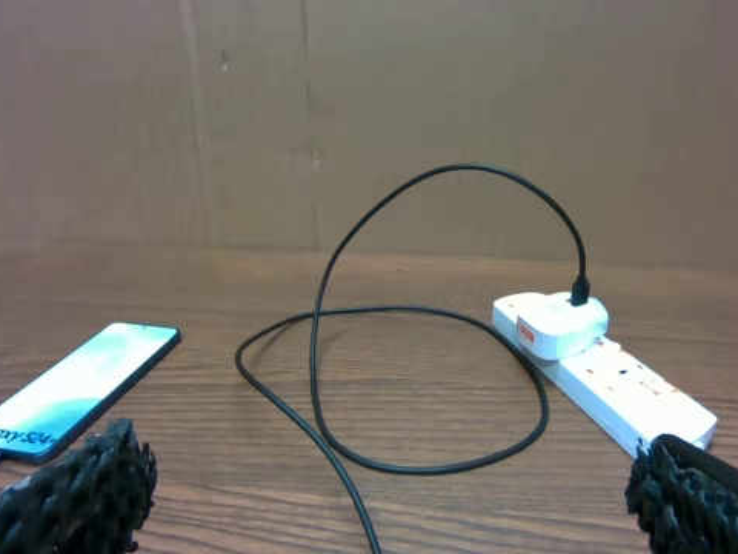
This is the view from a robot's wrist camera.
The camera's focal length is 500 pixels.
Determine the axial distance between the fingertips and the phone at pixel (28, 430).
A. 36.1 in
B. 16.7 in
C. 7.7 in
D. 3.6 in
C
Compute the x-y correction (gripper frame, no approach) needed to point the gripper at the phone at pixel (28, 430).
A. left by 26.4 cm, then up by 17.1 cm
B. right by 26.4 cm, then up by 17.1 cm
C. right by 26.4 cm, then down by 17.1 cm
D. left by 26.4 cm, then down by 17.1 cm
D
